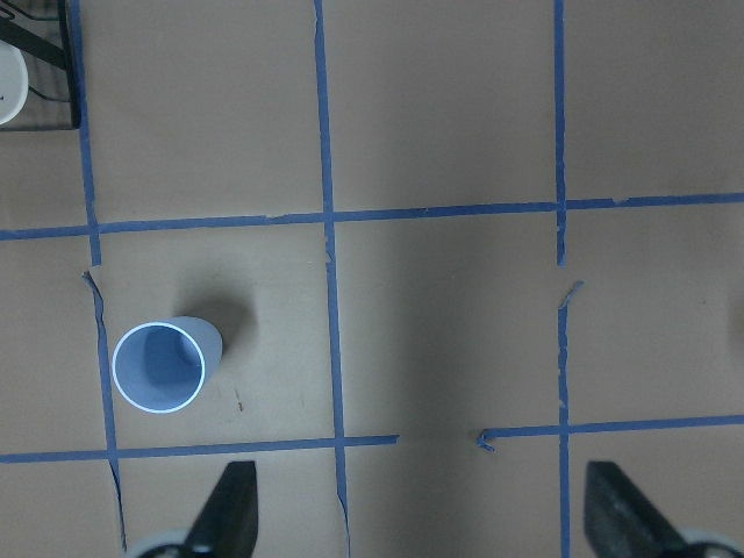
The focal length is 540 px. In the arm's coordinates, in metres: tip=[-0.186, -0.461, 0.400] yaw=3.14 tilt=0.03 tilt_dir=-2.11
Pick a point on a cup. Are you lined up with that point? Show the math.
Cup: pixel (164, 360)
Where the gripper would land: (380, 306)
Error right in the image ≈ -0.219 m
Error up in the image ≈ -0.050 m
Image right, in the arm's axes = (cos(yaw), sin(yaw)) = (cos(3.14), sin(3.14)) = (-1.000, 0.002)
Image up, in the arm's axes = (-sin(yaw), cos(yaw)) = (-0.002, -1.000)
Move = error right × image right + error up × image up = -0.219 × (-1.000, 0.002) + (-0.050) × (-0.002, -1.000) = (0.219, 0.050) m
New position = tip + move = (-0.186, -0.461) + (0.219, 0.050) = (0.033, -0.411) m
Length of the move = √(0.219² + 0.050²) = 0.225 m
Lined up (within 0.02 m)? 0.225 ≥ 0.02, so no
